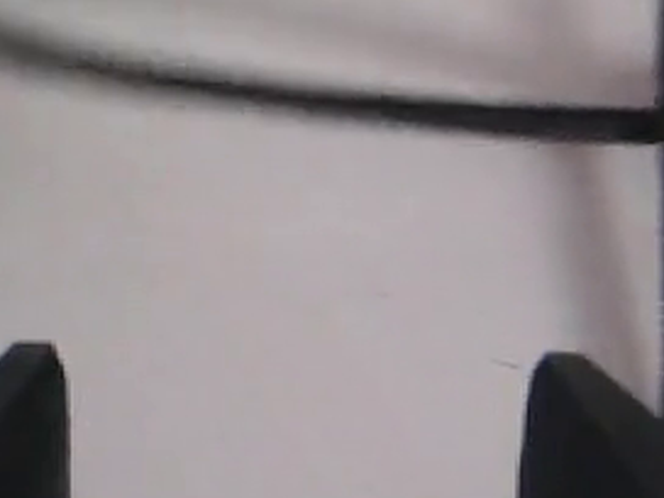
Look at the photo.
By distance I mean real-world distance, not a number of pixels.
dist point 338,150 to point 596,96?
5 cm.

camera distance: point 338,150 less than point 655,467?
No.

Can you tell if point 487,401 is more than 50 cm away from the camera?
No.

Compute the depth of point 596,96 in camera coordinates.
22 cm.

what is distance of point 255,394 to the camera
23 cm.

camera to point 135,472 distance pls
23 cm.

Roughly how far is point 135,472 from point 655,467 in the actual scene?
15 cm.

